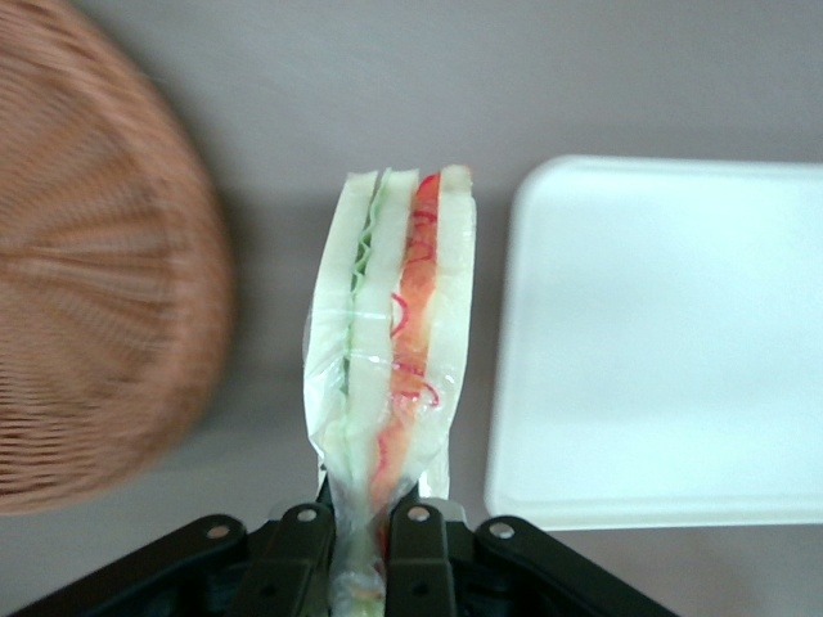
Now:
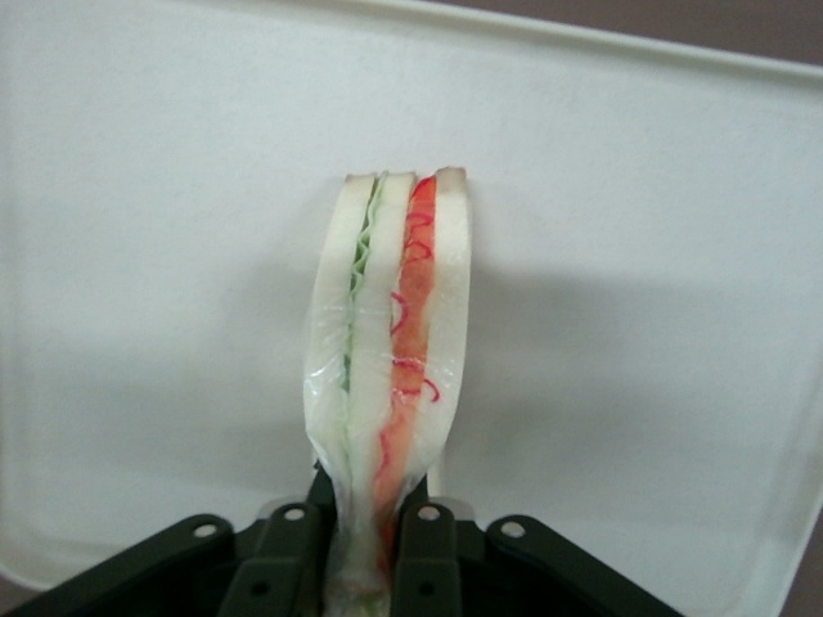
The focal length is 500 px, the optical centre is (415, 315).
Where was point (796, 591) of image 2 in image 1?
out of view
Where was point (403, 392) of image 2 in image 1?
moved
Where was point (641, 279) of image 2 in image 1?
out of view
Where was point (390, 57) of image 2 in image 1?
[773, 185]
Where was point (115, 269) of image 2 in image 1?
[586, 329]
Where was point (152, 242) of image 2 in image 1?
[612, 310]
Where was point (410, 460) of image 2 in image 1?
moved
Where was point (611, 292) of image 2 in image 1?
out of view
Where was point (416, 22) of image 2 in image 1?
[792, 163]
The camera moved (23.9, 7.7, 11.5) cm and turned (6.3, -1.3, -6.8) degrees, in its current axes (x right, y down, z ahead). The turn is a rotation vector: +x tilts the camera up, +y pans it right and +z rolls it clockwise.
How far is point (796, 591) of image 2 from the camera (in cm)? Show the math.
Match in image 1: out of view, so can't triangulate
Estimated depth ≈ 24.5 cm
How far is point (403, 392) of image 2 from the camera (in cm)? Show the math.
Match in image 1: it moved, so can't triangulate
Estimated depth ≈ 13.1 cm
